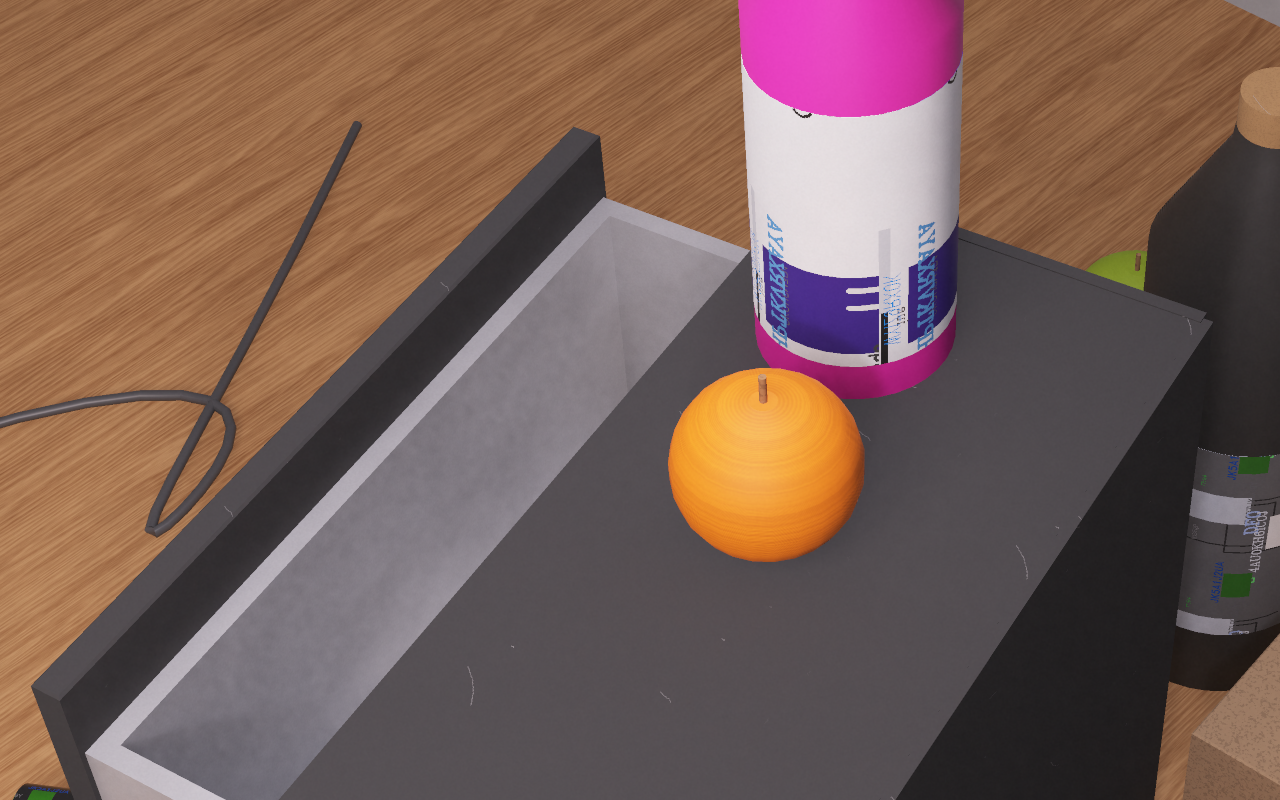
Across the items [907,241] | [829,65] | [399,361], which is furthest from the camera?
[399,361]

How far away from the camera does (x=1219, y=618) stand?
112.3cm

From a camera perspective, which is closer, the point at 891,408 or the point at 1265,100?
the point at 891,408

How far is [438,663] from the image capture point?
0.77 m

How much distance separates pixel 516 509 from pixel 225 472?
354mm

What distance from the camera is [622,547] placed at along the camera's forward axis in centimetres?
80.0

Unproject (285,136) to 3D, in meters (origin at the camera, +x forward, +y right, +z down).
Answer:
(1.490, -0.207, -0.154)

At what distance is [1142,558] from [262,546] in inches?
11.89

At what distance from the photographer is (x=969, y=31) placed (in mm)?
1515

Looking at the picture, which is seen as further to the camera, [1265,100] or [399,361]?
[1265,100]

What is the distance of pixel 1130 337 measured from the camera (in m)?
0.85

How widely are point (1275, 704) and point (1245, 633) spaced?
76mm

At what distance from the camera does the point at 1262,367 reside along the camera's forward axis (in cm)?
101.3

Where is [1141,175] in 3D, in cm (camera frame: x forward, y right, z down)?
(141.3, 27.8, -12.5)

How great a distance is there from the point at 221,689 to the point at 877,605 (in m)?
0.23

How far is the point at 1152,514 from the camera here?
872 millimetres

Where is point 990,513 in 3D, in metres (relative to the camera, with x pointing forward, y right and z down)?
(0.800, 0.110, 0.036)

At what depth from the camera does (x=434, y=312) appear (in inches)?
35.31

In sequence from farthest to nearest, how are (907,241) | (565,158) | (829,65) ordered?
(565,158)
(907,241)
(829,65)

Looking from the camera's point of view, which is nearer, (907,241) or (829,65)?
(829,65)

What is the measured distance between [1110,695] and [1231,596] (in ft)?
0.72

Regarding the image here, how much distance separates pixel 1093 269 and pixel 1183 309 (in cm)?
43.2

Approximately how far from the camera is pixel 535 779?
29.10 inches
